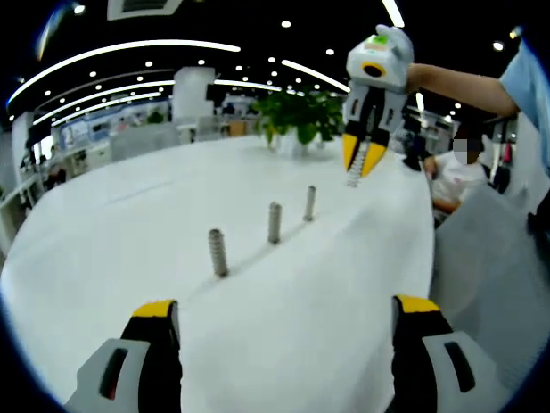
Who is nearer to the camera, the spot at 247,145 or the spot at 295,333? spot at 295,333
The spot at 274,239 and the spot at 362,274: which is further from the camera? spot at 274,239
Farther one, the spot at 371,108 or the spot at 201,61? spot at 201,61
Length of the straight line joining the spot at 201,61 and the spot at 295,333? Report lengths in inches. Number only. 223.1
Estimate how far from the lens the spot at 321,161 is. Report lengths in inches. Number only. 27.1
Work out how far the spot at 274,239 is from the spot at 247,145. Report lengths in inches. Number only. 29.8
